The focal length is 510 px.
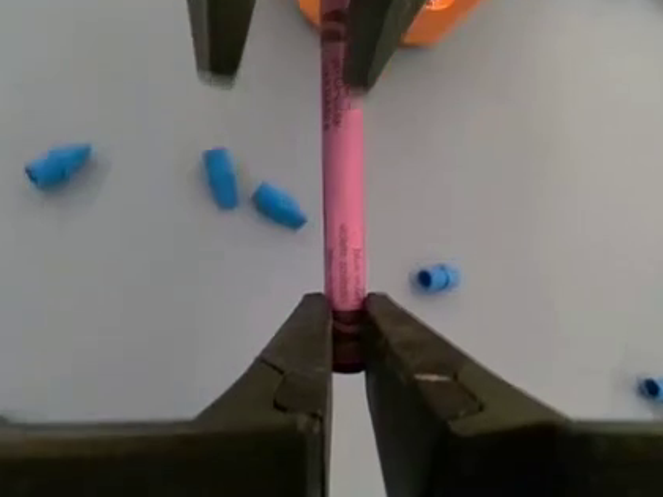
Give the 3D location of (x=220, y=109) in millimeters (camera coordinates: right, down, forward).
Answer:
(-50, -62, 225)

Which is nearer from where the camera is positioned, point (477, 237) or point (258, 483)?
point (258, 483)

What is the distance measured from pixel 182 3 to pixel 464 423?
0.778ft

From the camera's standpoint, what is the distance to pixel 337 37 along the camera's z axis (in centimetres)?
10.4

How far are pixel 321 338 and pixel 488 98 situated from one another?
0.245 m

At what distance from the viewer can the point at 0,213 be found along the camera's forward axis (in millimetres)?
179

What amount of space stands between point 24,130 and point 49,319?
75mm

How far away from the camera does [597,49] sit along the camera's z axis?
0.341 metres

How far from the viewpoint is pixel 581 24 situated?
0.345 m

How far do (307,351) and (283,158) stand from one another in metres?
0.162

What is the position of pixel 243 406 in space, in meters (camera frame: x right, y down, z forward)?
(-0.011, 0.019, 0.062)

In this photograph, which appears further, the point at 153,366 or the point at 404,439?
the point at 153,366

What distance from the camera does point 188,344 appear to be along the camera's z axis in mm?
190

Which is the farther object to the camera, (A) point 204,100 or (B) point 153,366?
(A) point 204,100

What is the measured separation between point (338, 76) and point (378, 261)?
0.441 feet

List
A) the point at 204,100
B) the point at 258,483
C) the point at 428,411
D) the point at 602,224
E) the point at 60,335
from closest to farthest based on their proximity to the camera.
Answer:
1. the point at 258,483
2. the point at 428,411
3. the point at 60,335
4. the point at 204,100
5. the point at 602,224

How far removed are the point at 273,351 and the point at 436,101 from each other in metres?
0.226

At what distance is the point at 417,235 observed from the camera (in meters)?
0.243

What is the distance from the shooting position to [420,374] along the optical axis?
0.073 metres

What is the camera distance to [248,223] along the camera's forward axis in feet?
0.701

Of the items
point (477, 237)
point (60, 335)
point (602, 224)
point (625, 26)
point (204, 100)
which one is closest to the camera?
point (60, 335)

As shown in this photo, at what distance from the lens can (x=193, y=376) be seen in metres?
0.187

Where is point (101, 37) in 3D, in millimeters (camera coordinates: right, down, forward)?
(-100, -92, 215)
